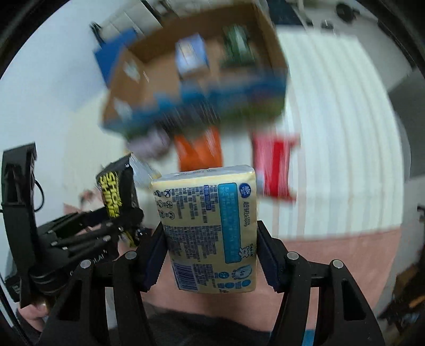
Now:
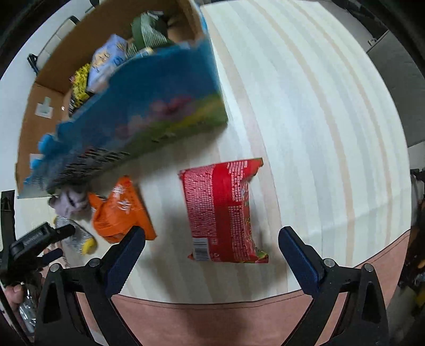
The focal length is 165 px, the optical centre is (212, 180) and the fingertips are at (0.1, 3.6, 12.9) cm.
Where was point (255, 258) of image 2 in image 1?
[289, 196]
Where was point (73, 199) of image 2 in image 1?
[163, 140]
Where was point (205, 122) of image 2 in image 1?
[270, 112]
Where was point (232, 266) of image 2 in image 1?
[271, 200]
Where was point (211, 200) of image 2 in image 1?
[270, 158]
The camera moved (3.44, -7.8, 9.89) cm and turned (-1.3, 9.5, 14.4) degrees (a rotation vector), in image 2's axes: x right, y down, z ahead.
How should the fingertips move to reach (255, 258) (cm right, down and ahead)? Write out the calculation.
Same point in image 1: (289, 196)
Lens distortion: too large to triangulate
Depth by eye ≈ 13.8 cm
Right of the camera ≈ 4.1 cm
Down from the camera ≈ 7.3 cm
From the fingertips = (right, down, depth) - fingertips = (4.1, 7.3, 13.8) - (0.1, 3.6, 12.9) = (4.0, 3.7, 0.9) cm
Between the fingers? no
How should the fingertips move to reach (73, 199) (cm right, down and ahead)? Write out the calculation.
Same point in image 1: (163, 140)
Lens distortion: too large to triangulate
Depth by eye ≈ 16.4 cm
Right of the camera ≈ -19.0 cm
Down from the camera ≈ 2.6 cm
From the fingertips = (right, down, depth) - fingertips = (-19.0, 2.6, 16.4) - (0.1, 3.6, 12.9) = (-19.1, -1.0, 3.5) cm
Between the fingers? no
